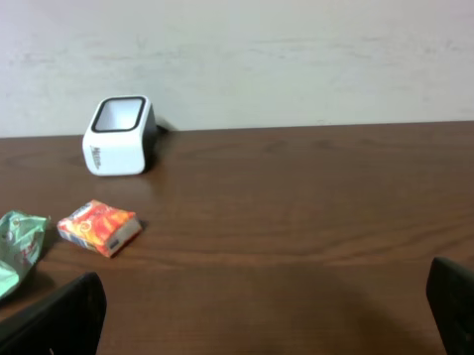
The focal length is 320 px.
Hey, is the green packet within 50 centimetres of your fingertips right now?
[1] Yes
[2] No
1
